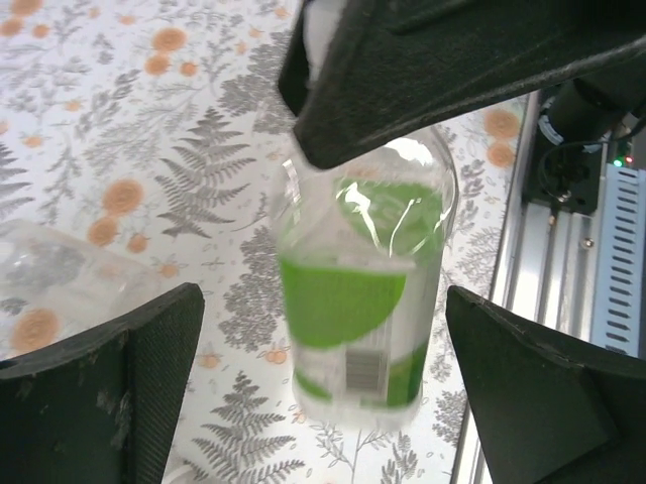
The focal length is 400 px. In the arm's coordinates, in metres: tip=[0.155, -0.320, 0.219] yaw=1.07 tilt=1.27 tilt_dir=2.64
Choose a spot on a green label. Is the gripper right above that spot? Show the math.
Green label: pixel (358, 292)
Where the gripper would land: (322, 292)
Offset right in the picture ≈ 0.012 m
Offset up in the picture ≈ -0.006 m
Picture right, in the arm's axes = (cos(yaw), sin(yaw)) = (cos(1.07), sin(1.07)) = (0.480, 0.877)
Picture up, in the arm's axes = (-sin(yaw), cos(yaw)) = (-0.877, 0.480)
Move = offset right · picture right + offset up · picture up = 0.012 · (0.480, 0.877) + (-0.006) · (-0.877, 0.480) = (0.011, 0.008) m
Goal = tip + move = (0.155, -0.320) + (0.011, 0.008) = (0.166, -0.312) m
Distance to move = √(0.011² + 0.008²) = 0.014 m
Lined up (within 0.02 m)? 0.014 < 0.02, so yes
